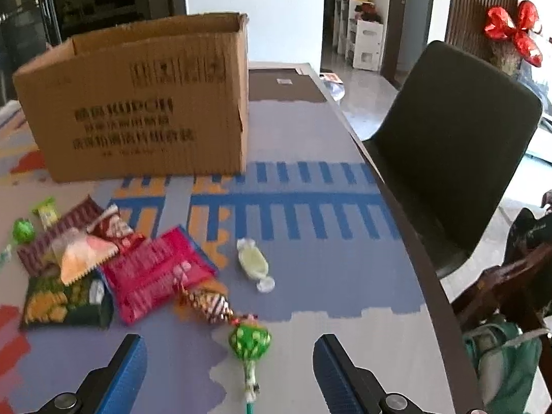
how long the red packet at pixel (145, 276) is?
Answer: 74 mm.
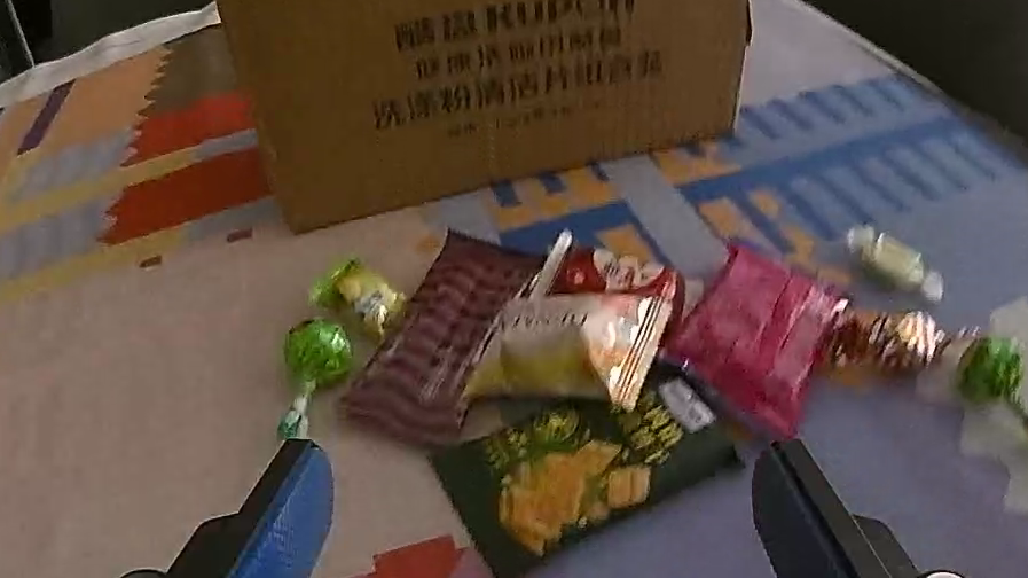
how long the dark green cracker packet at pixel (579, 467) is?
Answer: 84 mm.
